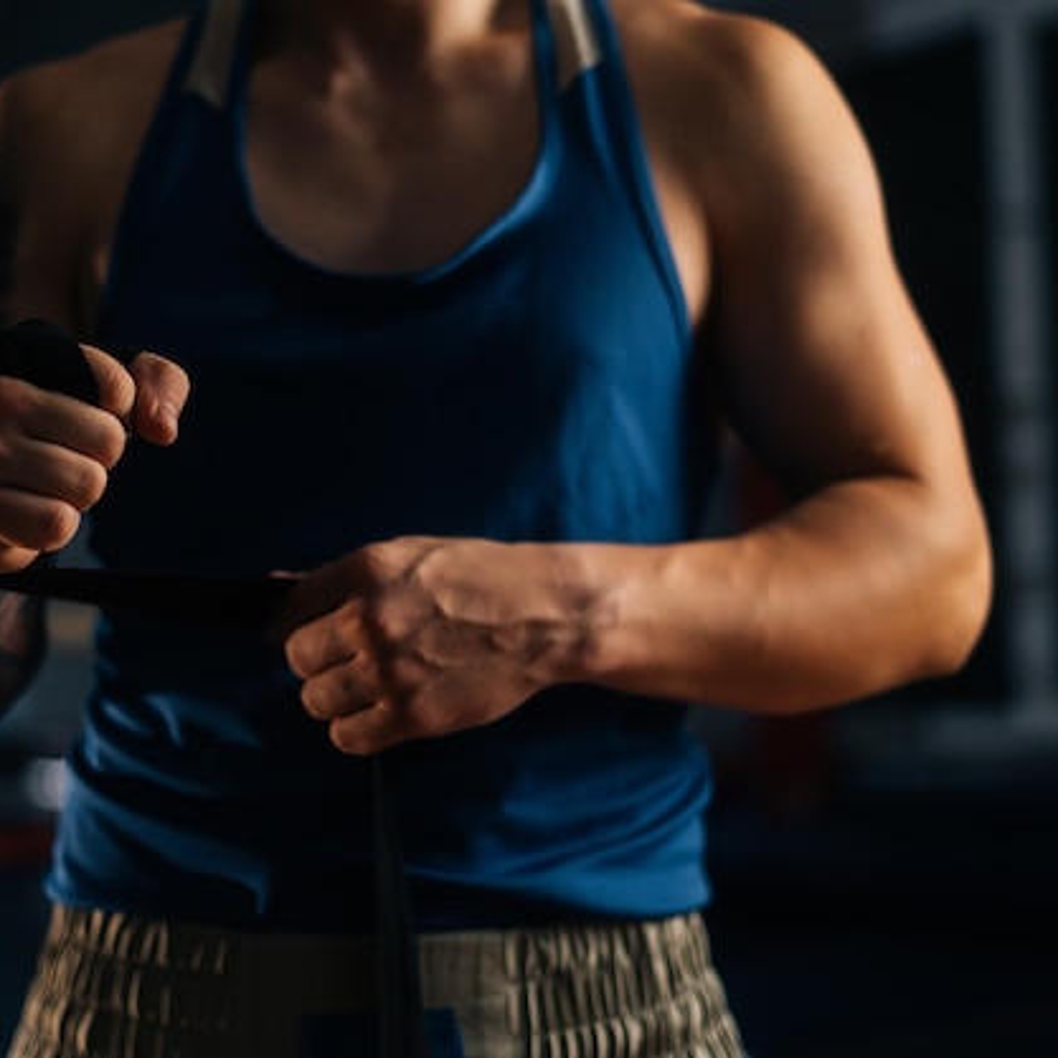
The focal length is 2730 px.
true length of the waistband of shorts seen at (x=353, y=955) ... 330 millimeters.
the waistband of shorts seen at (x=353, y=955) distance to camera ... 1353 millimeters.
